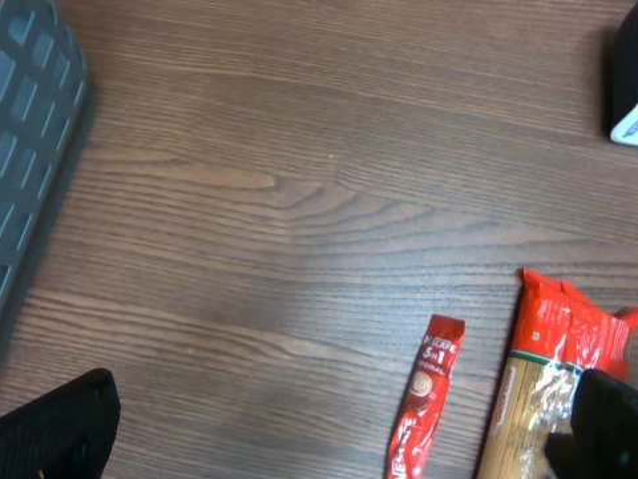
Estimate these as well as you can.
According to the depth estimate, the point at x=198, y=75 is 37.6 cm from the camera.
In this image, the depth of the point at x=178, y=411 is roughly 31.8 cm.
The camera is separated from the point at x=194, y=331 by 33.0 cm.
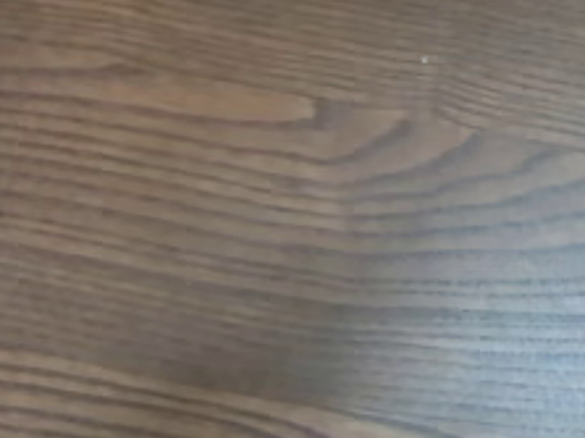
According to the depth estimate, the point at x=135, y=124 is 36.5 cm from the camera.
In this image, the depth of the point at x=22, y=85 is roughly 37.5 cm.
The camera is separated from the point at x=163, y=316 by 34.6 cm.
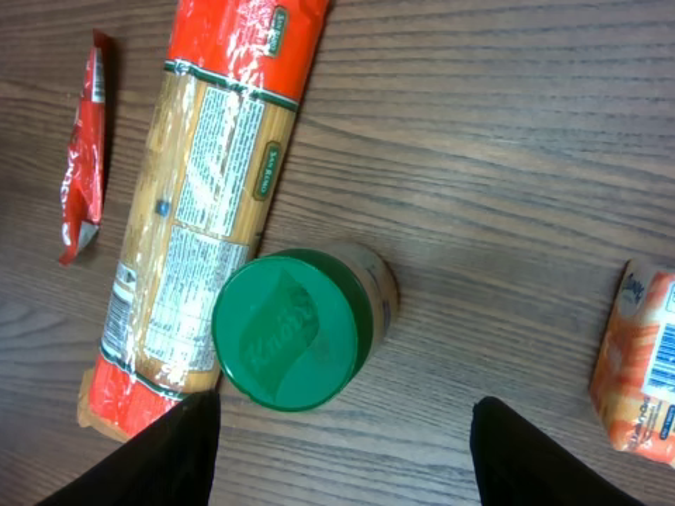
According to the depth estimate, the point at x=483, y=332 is 24.1 cm from the camera.
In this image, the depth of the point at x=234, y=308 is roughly 19.1 cm.
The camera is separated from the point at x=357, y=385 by 26.7 cm.
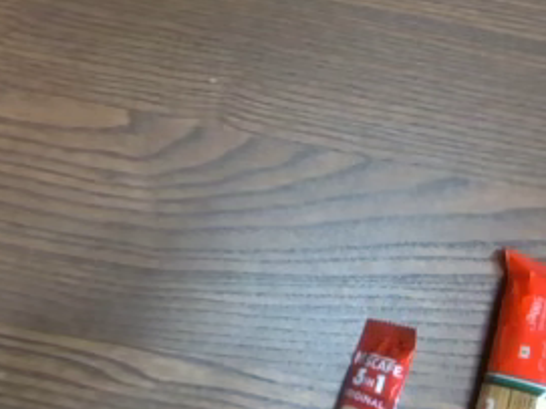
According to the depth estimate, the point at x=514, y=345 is 32.4 cm from the camera.
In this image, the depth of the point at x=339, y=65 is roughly 37.1 cm.
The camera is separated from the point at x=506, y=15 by 39.2 cm.
